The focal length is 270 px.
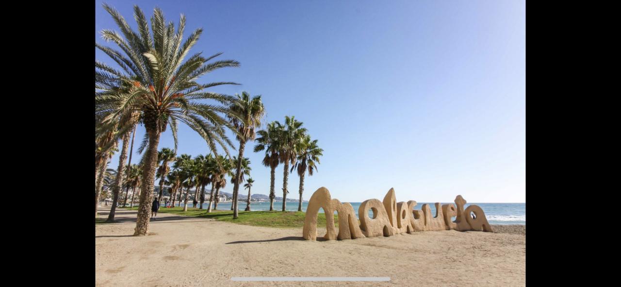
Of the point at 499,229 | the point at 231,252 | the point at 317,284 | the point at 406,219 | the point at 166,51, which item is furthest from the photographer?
the point at 499,229

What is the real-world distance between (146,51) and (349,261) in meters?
11.1

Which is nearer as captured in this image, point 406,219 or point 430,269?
point 430,269

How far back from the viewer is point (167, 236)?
1127 cm

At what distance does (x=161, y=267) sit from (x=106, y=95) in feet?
22.5

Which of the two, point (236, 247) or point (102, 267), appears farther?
point (236, 247)

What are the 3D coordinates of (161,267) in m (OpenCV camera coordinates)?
(-3.64, 3.02, 6.62)

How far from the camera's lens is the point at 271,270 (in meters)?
6.58

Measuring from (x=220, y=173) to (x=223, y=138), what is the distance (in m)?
24.7

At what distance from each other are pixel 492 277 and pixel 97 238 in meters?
13.1

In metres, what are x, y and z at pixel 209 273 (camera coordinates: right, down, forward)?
(-2.31, 2.97, 6.22)

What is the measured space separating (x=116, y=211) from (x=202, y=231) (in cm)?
2589

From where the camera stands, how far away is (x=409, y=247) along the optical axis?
33.2ft

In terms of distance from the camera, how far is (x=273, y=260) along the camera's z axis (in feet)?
24.9

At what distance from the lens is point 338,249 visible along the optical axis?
9258 millimetres

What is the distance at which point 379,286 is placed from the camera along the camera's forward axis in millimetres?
5555

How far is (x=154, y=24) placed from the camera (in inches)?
435

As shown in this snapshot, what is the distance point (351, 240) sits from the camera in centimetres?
1115

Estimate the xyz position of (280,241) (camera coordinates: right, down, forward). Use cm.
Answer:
(-115, 377, 1043)

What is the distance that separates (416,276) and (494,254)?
4.97 m

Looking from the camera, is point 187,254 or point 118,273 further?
point 187,254

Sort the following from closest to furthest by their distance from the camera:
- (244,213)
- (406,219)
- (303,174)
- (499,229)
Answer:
(406,219)
(499,229)
(244,213)
(303,174)

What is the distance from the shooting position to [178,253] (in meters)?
8.08
